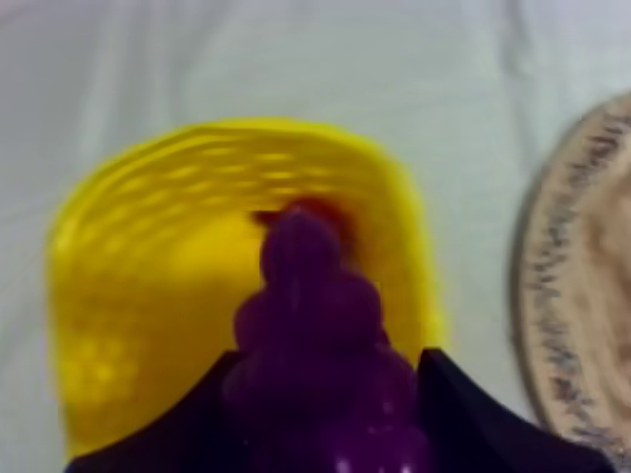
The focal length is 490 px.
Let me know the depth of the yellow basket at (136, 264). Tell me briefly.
28.4 centimeters from the camera.
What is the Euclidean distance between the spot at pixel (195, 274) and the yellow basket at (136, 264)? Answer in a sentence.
I get 4.4 centimeters.
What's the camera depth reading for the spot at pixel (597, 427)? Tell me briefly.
Somewhere near 26.4 centimeters.
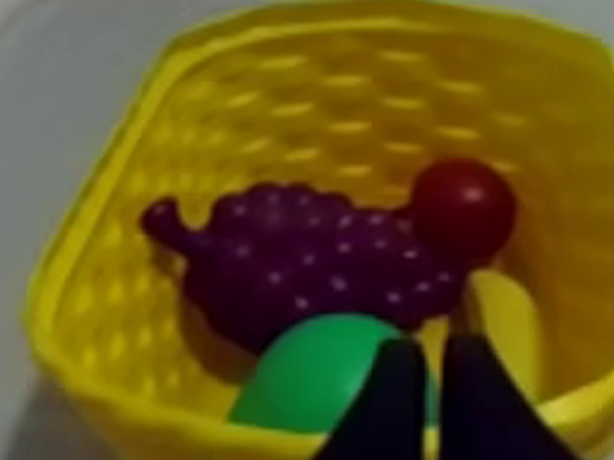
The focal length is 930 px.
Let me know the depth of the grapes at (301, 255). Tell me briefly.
35.9 centimeters from the camera.
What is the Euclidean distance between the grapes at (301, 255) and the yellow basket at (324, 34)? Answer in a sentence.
I get 10.4 centimeters.
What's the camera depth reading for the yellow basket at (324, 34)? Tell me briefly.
Somewhere near 40.0 centimeters.
